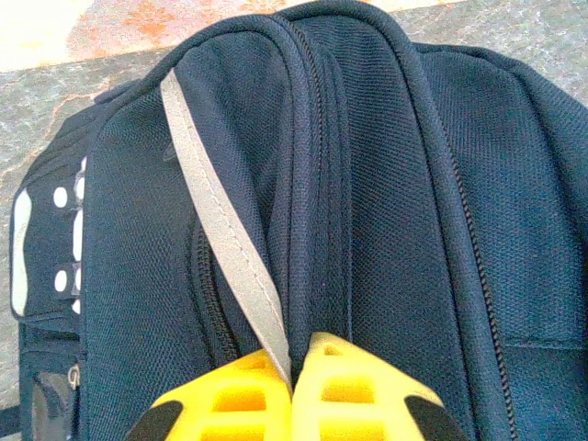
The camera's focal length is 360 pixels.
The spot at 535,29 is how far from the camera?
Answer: 0.564 meters
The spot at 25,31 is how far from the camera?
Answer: 0.407 meters
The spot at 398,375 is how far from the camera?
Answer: 0.071 meters
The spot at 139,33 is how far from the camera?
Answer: 0.449 meters
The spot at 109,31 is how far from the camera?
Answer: 0.435 meters
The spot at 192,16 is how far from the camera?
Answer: 0.449 meters
